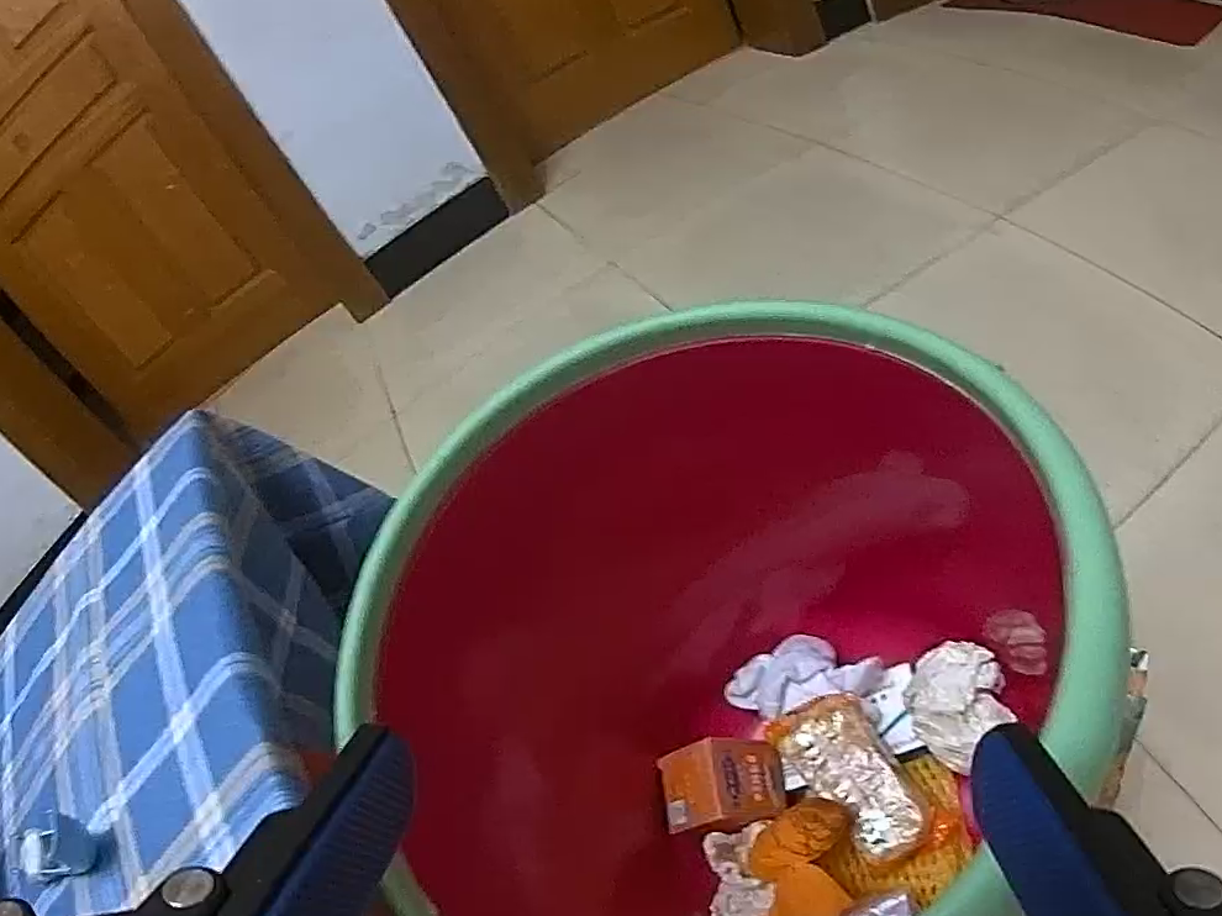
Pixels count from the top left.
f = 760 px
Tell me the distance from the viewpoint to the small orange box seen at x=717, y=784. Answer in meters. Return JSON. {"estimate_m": 0.367}
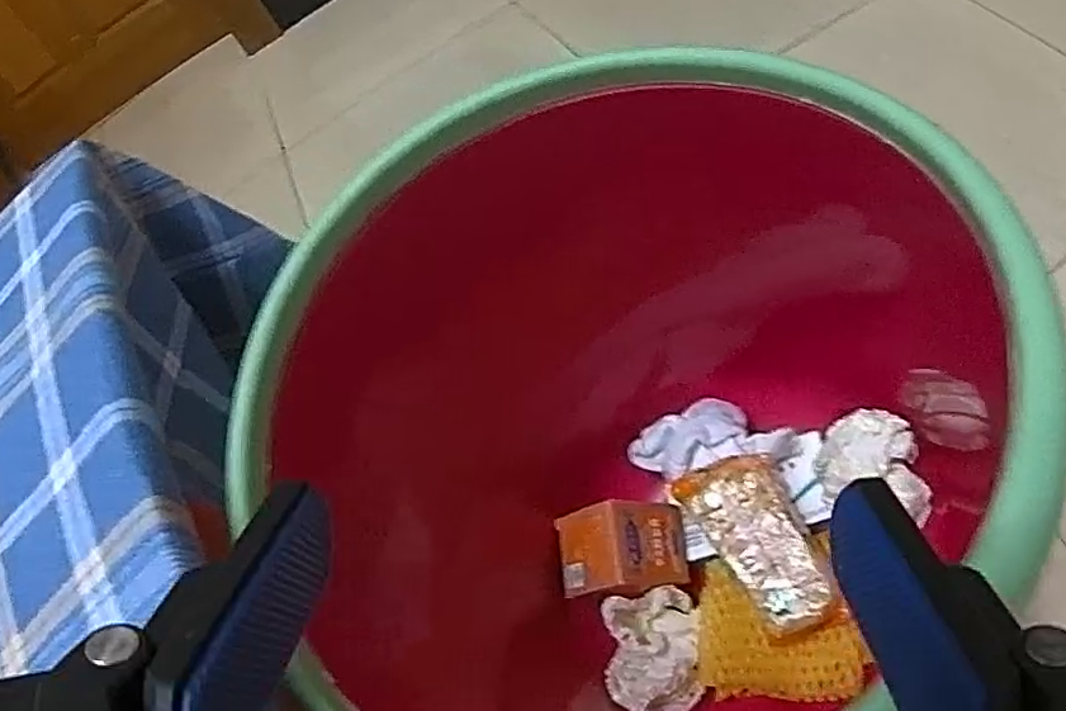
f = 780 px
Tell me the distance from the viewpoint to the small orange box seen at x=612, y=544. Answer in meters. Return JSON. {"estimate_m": 0.364}
